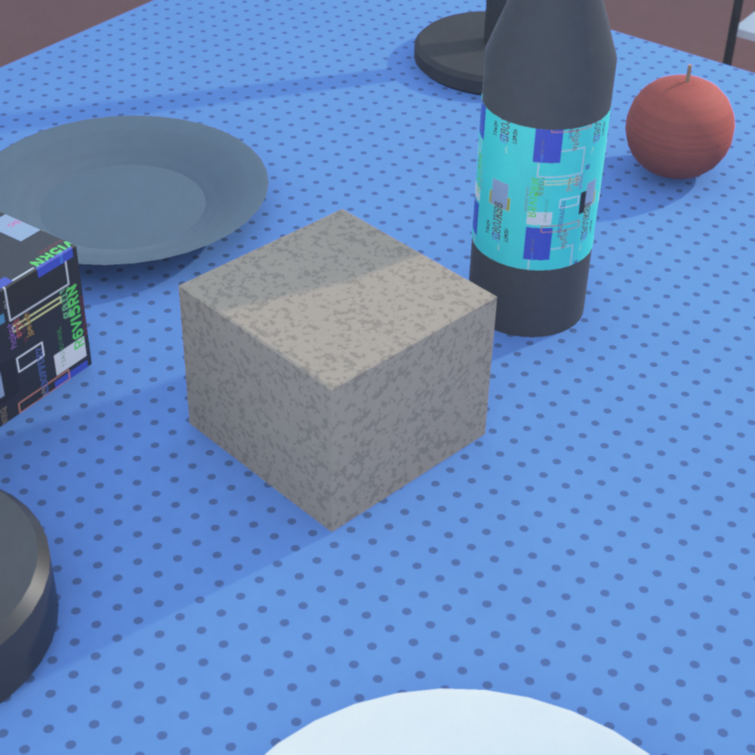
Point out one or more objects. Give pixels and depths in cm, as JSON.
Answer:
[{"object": "plate", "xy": [132, 186], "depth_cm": 79.9}]

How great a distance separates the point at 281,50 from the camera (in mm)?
955

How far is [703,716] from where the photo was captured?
0.51 m

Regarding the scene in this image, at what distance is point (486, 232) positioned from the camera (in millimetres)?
675

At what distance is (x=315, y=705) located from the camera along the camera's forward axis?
51.3 centimetres

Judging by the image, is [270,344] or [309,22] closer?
[270,344]

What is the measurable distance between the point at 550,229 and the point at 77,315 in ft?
0.74

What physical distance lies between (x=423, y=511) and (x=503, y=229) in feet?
0.49

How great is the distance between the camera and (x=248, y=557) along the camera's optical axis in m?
0.57

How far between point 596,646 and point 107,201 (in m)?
0.40

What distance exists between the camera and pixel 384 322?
0.57 meters

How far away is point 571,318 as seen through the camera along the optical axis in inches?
27.58

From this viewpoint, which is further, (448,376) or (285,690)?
(448,376)

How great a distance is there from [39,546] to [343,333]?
145 millimetres

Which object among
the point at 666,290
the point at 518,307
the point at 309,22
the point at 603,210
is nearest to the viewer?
the point at 518,307

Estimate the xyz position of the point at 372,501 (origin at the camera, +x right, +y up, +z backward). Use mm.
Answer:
(-2, -53, -595)

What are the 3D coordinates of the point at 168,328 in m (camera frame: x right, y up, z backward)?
(-0.104, 0.024, -0.697)

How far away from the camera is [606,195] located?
0.81 m
